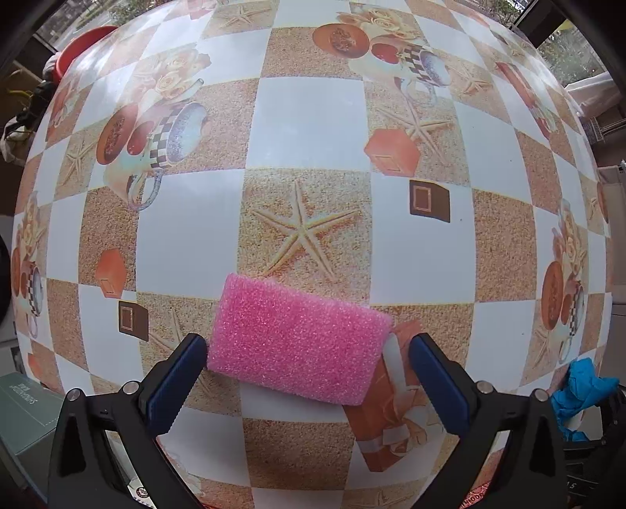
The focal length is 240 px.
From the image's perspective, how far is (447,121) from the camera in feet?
0.360

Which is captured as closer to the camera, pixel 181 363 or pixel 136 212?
pixel 181 363

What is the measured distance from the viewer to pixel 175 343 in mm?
109

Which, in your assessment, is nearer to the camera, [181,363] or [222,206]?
[181,363]

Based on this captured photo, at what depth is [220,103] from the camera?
0.111 m

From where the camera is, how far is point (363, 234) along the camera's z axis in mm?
109

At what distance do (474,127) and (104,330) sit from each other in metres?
0.274

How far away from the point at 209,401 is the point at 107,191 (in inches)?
5.69

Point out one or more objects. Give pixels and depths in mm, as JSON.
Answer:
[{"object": "counter", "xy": [313, 125], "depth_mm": 110}]

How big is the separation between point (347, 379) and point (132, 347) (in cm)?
12.2

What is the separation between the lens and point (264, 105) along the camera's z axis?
111mm

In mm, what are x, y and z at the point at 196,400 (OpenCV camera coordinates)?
(-61, 74, 108)

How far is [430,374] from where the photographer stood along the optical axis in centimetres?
8.3

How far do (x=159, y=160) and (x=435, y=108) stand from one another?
0.170 metres

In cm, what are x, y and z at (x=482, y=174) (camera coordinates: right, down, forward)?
(10.6, -5.6, 10.9)

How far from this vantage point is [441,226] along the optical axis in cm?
10.9

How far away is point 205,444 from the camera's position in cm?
10.8
